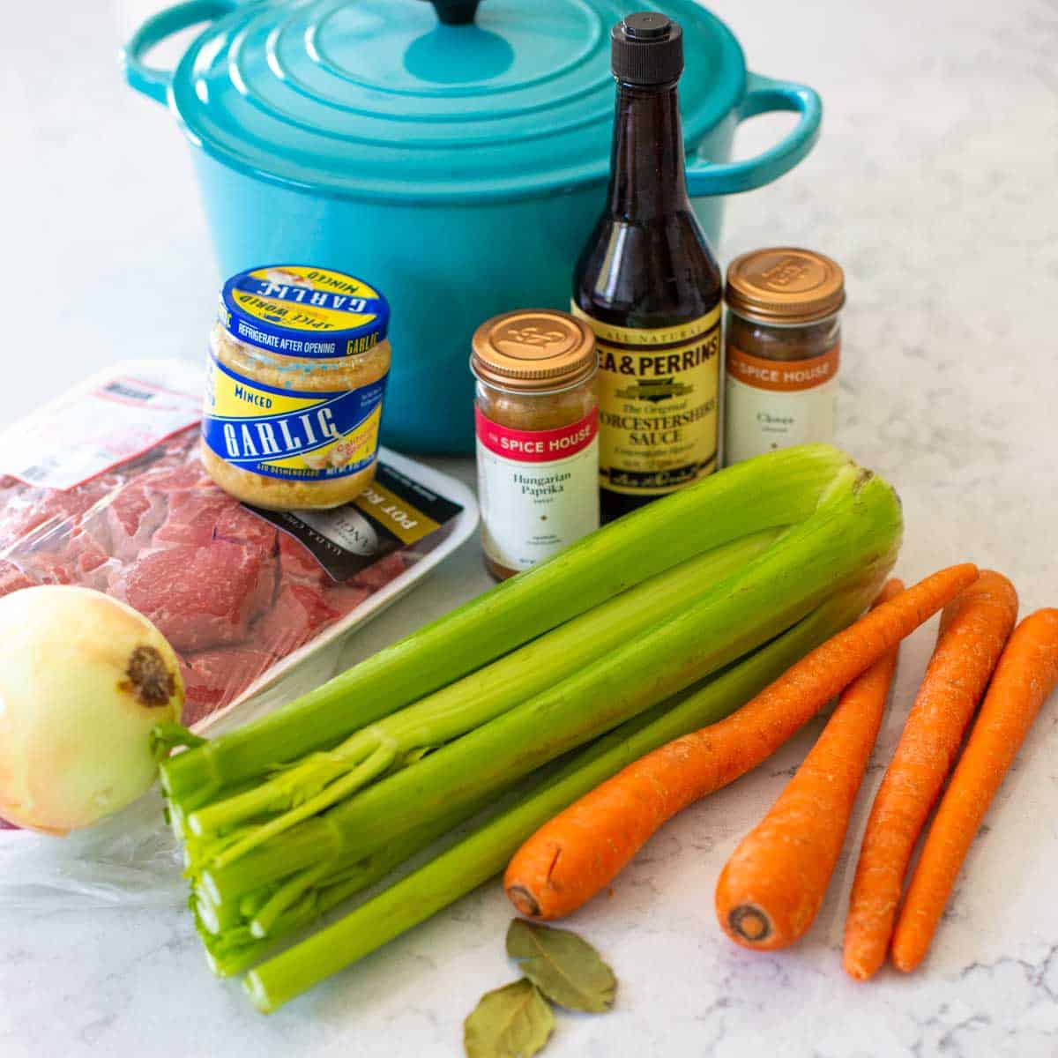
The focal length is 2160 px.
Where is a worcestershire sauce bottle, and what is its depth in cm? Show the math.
Position in the image: (652, 286)
Endpoints: (644, 11), (652, 498)
Span in the image = sqrt((652 - 644)^2 + (498 - 11)^2) = 487 px
True span: about 18.8 cm
Depth = focal length * true span / span in the image = 2160 * 18.8 / 487 = 83.4 cm
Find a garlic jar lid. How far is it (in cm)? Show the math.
Position in the image: (305, 310)
Endpoints: (220, 301), (387, 321)
Span in the image = sqrt((387 - 220)^2 + (321 - 301)^2) = 168 px
True span: about 6.5 cm
Depth = focal length * true span / span in the image = 2160 * 6.5 / 168 = 83.6 cm
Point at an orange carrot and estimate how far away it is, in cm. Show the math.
Position in the image: (704, 761)
Endpoints: (510, 897), (973, 567)
Span in the image = sqrt((973 - 510)^2 + (897 - 567)^2) = 569 px
True span: about 20.0 cm
Depth = focal length * true span / span in the image = 2160 * 20.0 / 569 = 75.9 cm
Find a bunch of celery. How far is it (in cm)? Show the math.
Position in the image: (517, 710)
Endpoints: (195, 905), (888, 488)
Span in the image = sqrt((888 - 195)^2 + (905 - 488)^2) = 809 px
True span: about 28.8 cm
Depth = focal length * true span / span in the image = 2160 * 28.8 / 809 = 76.9 cm
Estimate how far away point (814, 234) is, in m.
1.091
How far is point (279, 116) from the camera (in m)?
0.868
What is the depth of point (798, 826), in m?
0.733
